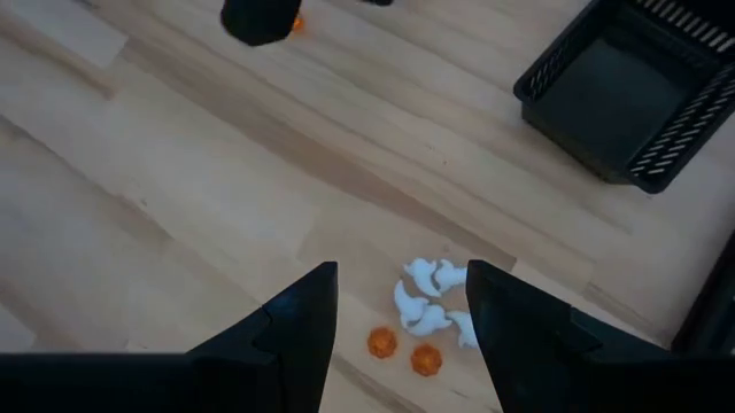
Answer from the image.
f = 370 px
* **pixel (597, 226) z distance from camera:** 276 mm
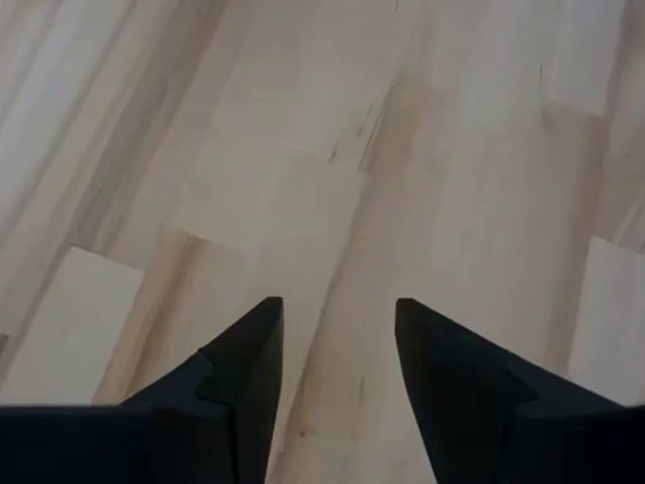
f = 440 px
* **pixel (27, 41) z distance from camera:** 239 mm
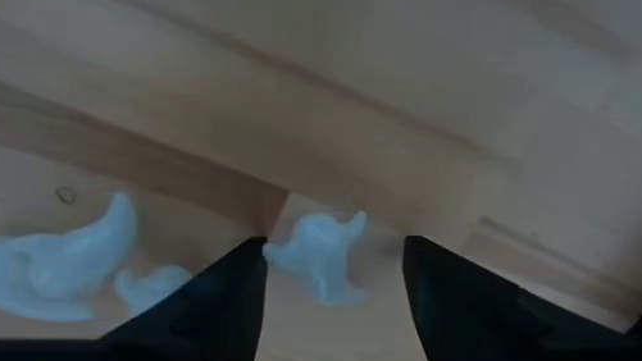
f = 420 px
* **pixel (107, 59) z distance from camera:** 82 mm
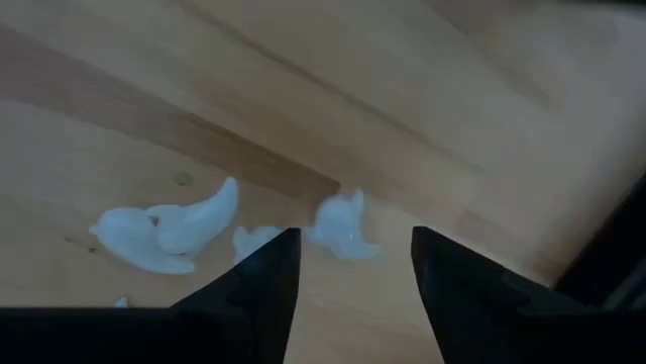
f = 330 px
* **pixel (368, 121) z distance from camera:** 109 mm
